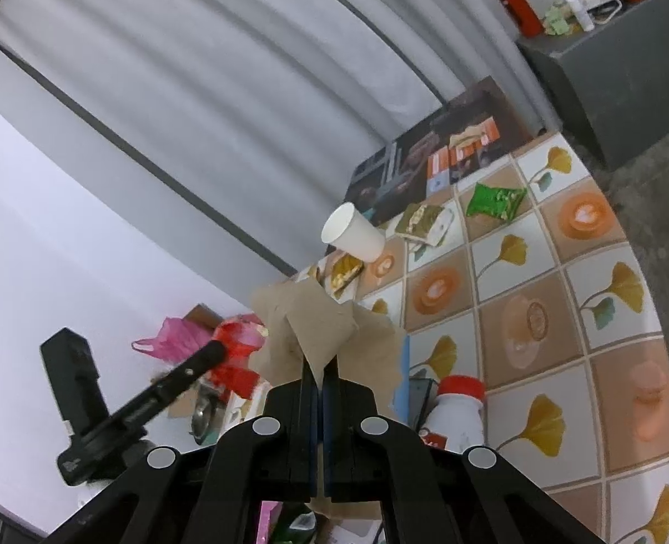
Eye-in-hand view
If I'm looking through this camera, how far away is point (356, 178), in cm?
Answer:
100.4
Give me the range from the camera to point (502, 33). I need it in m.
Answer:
0.734
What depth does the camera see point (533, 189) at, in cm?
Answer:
35.4
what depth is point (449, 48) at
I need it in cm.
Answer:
79.9
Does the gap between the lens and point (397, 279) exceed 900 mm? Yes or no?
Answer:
No.
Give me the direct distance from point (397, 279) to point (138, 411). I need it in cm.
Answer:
36.8
